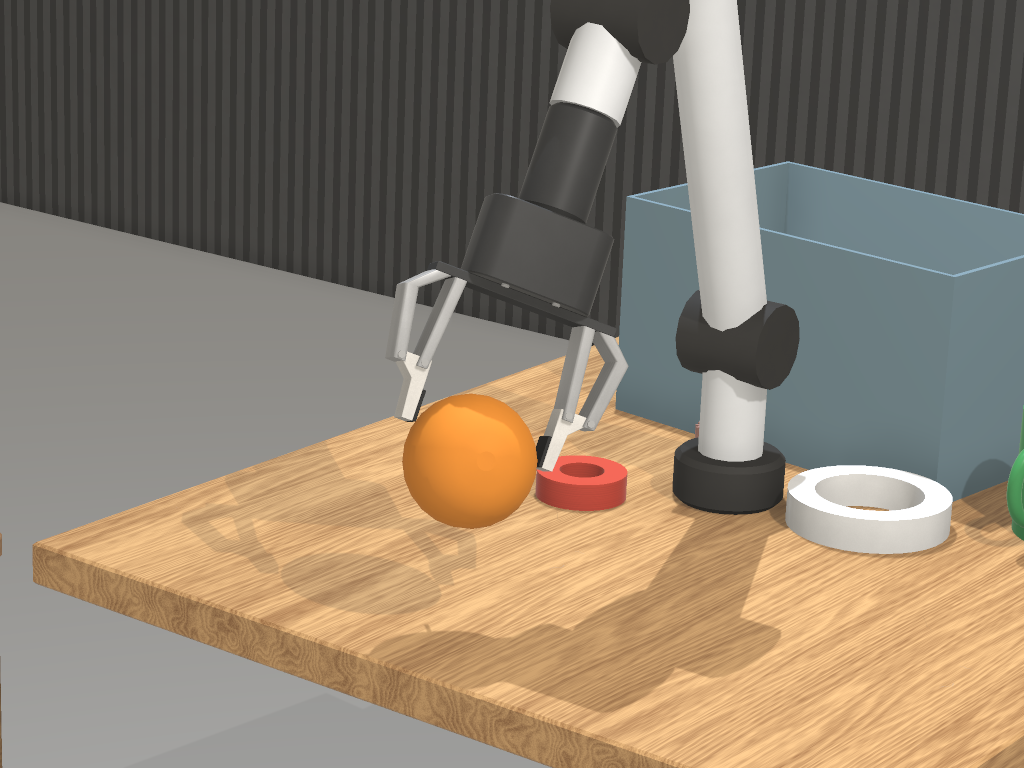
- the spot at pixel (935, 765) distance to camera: 5 ft
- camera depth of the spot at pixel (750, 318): 6 ft
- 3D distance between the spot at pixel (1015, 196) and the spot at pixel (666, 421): 9 ft
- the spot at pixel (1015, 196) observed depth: 15 ft
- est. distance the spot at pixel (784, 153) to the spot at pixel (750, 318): 10 ft
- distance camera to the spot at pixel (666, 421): 7 ft
